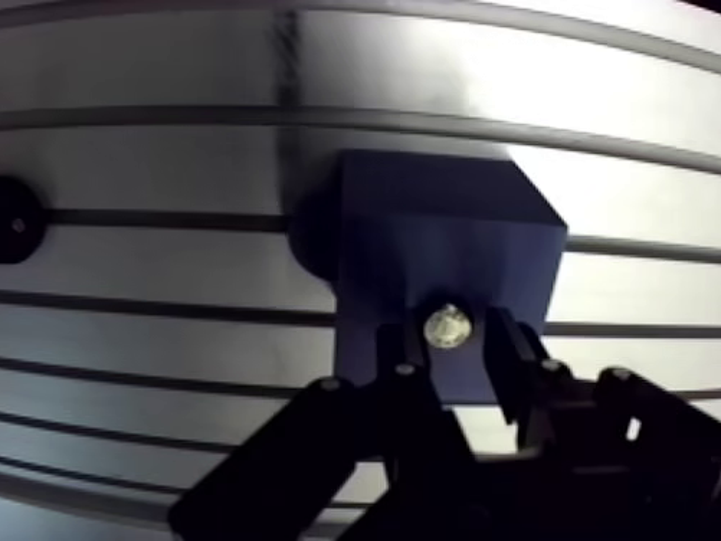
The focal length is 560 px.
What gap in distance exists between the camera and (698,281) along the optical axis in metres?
0.263

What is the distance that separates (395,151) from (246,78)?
0.226ft

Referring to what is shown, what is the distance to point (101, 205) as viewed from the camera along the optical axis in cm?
24.0

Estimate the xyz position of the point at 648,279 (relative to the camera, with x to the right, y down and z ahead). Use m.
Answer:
(0.151, 0.005, 0.262)

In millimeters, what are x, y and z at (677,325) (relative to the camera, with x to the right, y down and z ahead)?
(186, 32, 285)

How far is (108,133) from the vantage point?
0.732 feet

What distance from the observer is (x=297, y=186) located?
9.35 inches

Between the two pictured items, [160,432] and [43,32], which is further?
[160,432]

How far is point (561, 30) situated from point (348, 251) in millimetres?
137

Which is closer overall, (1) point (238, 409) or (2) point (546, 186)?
(2) point (546, 186)

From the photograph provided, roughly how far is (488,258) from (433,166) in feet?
0.182

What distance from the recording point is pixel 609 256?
0.256 meters

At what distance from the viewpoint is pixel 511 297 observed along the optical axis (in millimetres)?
180

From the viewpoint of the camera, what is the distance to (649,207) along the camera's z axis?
0.242m

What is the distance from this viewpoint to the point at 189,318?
0.890 ft

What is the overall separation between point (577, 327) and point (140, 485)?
0.302 m

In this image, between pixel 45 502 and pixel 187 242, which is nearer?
pixel 187 242

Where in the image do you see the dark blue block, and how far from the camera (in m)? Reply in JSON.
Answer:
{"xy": [448, 259], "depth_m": 0.174}
